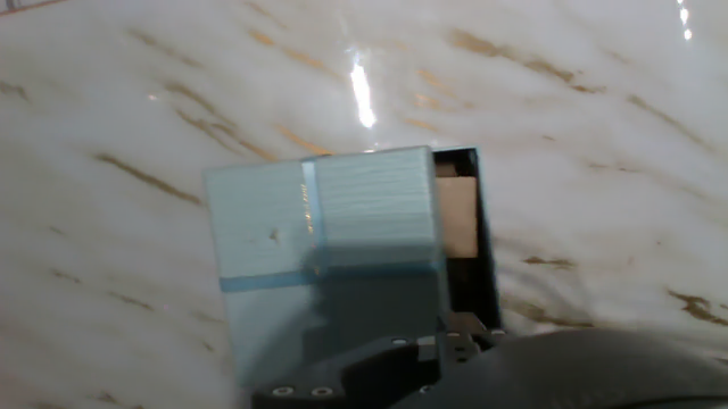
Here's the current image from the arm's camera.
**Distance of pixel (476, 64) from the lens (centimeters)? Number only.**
41.3

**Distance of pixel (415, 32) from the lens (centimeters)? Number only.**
40.9

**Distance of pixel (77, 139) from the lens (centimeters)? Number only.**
40.1

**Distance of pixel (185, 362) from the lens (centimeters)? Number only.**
41.7

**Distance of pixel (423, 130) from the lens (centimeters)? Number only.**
41.4

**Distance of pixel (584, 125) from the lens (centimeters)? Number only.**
42.1

